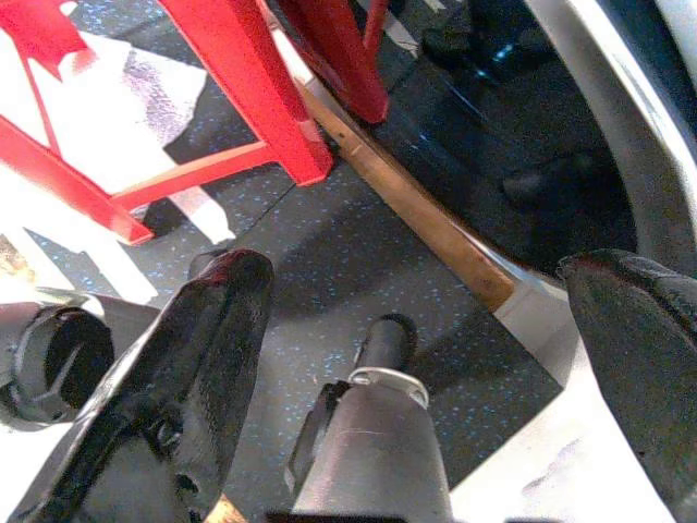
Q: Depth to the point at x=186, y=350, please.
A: 6.2 centimeters
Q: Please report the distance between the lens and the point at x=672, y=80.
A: 16.8 centimeters
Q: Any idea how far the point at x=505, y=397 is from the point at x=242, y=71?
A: 56.1 centimeters
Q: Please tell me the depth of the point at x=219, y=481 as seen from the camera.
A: 6.7 centimeters
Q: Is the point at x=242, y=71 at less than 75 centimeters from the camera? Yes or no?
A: Yes
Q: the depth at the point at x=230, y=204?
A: 69.6 centimeters
